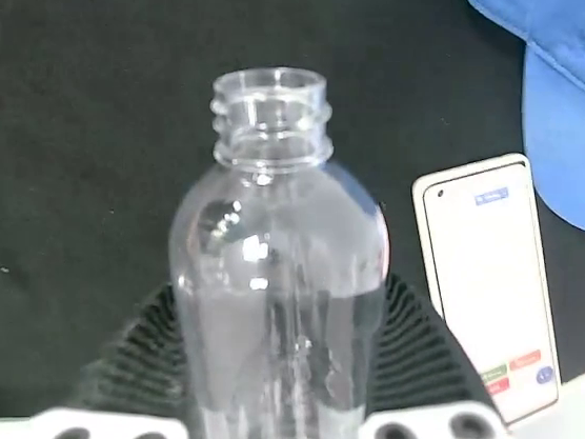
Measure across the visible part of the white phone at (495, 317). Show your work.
True span ≈ 15.5 cm
Edges: (468, 164), (514, 421)
Apparent span = √((514 - 468)² + (421 - 164)²) = 261 px
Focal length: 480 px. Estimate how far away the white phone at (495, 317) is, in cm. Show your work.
Distance = focal length · true span / apparent span = 480 · 15.5 / 261 = 28.5 cm
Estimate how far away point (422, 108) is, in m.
0.26
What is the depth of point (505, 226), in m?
0.27
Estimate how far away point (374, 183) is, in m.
0.25
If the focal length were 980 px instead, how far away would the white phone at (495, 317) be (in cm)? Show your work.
Distance = focal length · true span / apparent span = 980 · 15.5 / 261 = 58.2 cm
